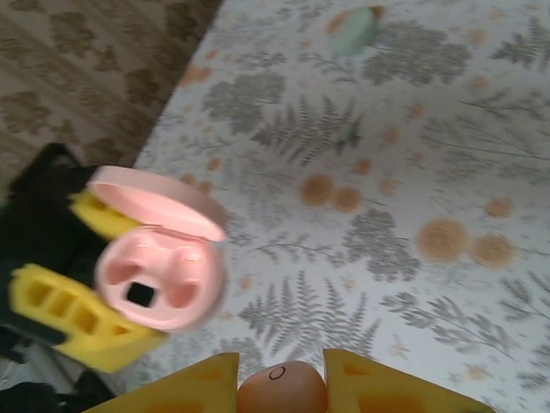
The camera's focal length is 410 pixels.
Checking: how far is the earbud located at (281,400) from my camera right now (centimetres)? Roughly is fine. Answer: 8
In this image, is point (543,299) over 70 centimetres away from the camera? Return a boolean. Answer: False
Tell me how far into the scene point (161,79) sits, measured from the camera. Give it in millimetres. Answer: 749
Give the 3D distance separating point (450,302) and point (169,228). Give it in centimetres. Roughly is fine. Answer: 26
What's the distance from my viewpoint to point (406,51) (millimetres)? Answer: 458
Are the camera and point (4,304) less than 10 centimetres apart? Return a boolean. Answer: False
